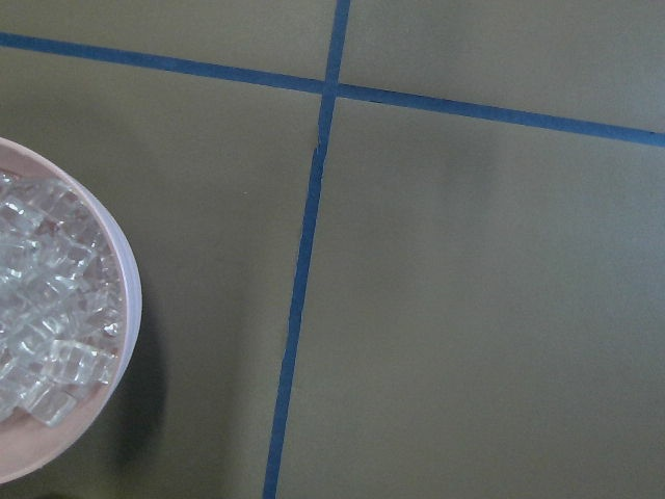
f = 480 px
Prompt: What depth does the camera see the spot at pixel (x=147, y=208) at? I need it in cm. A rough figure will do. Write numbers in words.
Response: thirty-six centimetres

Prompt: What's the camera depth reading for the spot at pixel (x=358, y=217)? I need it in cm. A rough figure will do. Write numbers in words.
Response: thirty-seven centimetres

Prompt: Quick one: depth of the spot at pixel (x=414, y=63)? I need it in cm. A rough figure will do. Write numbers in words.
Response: thirty-six centimetres

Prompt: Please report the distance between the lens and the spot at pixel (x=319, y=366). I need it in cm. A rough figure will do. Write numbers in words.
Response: thirty-seven centimetres

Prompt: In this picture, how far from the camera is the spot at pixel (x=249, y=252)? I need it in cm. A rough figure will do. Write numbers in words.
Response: thirty-six centimetres

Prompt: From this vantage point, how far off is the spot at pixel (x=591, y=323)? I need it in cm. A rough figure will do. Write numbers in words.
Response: thirty-seven centimetres

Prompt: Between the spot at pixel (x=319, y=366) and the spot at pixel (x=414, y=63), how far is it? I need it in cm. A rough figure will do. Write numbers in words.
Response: twenty-four centimetres

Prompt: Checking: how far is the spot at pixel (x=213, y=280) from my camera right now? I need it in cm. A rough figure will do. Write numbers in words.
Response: thirty-six centimetres

